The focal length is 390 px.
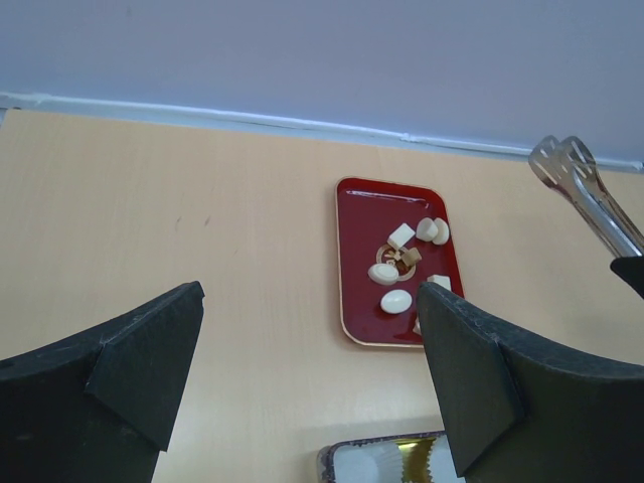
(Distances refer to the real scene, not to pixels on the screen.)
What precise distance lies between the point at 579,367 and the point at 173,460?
381mm

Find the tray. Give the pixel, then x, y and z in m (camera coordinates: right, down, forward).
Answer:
[352, 303], at (0.034, 0.068, 0.475)

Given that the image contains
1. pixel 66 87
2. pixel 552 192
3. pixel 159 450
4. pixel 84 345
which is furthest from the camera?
pixel 552 192

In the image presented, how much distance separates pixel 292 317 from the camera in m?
0.449

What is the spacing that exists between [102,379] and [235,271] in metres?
0.380

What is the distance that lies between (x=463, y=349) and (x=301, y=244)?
40.2 cm

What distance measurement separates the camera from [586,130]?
2.274 feet

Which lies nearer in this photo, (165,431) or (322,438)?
(165,431)

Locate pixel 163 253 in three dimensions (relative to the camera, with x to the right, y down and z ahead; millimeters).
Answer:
(-184, 7, 448)

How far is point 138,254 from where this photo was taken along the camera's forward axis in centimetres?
44.1

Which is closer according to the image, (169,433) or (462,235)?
(169,433)

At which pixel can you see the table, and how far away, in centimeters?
(307, 333), 44.4 centimeters

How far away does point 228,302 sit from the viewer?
439 mm

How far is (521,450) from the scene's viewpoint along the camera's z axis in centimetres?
7.4

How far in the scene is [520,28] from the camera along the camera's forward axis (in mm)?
506

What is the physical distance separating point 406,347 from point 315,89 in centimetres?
37.8

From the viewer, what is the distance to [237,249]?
474 millimetres

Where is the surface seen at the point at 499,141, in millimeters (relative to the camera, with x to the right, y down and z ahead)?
(314, -190, 702)

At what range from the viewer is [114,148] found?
1.643 ft
